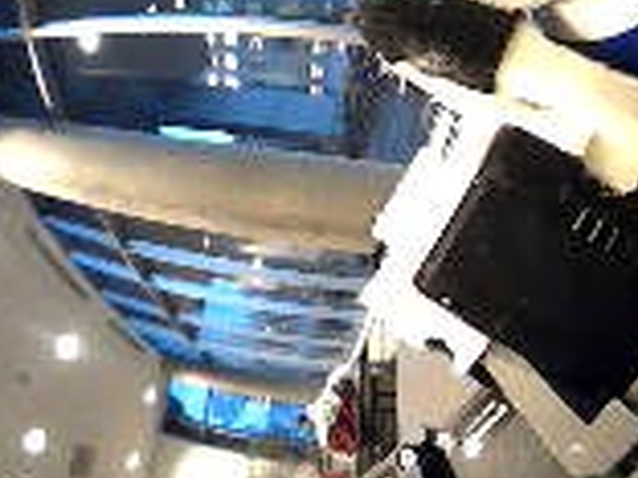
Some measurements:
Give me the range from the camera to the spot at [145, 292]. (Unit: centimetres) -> The depth is 479.8 centimetres.
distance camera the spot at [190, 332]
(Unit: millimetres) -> Somewhere near 5488 millimetres.
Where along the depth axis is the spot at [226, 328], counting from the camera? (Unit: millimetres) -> Somewhere near 5217 millimetres.
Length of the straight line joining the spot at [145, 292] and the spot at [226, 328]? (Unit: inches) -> roughly 56.7 inches
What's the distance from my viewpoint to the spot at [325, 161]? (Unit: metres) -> It's 1.791 metres away.
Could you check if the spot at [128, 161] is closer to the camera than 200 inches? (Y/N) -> Y
